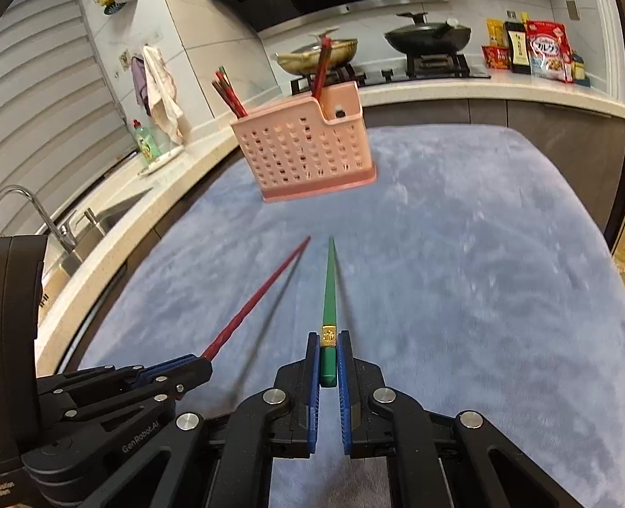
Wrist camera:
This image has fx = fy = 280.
Which is closest to the camera between the point at x=361, y=203 and the point at x=176, y=106?
A) the point at x=361, y=203 B) the point at x=176, y=106
-> A)
camera to the point at x=196, y=310 distance pls
A) 30.6cm B) 14.9cm C) 3.6cm D) 7.3cm
-> A)
How far does the point at x=198, y=101 lie from the point of view of this shot?
A) 52.8cm B) 83.7cm C) 132.9cm
-> B)
Looking at this photo, what's the depth of the point at x=430, y=108?
A) 138.6cm B) 66.9cm C) 96.3cm D) 46.5cm
-> B)
